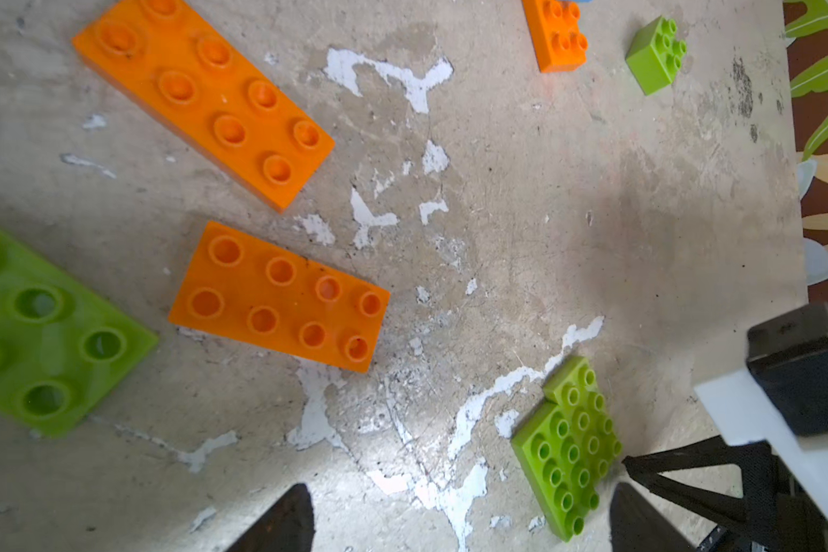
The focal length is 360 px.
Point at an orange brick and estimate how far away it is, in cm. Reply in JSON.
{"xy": [150, 44], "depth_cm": 10.5}
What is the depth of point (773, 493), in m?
0.185
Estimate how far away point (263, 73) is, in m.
0.130
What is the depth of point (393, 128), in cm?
15.7
